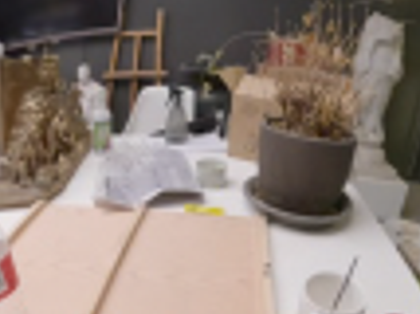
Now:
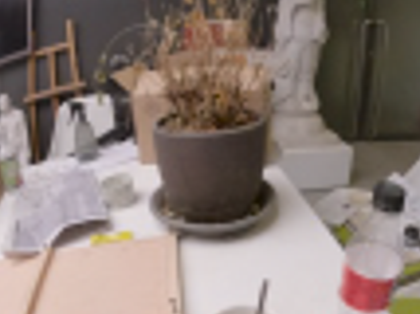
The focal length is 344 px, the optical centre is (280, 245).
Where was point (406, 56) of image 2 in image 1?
out of view
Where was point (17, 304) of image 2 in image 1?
[108, 245]
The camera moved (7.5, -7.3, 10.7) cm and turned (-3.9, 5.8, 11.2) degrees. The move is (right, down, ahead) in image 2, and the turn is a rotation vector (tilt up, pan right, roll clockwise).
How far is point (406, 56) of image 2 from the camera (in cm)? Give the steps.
Same point in image 1: out of view, so can't triangulate
Depth by eye: about 306.9 cm
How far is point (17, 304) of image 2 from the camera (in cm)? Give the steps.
Same point in image 1: (108, 245)
Lens distortion: too large to triangulate
Depth by eye: about 46.2 cm
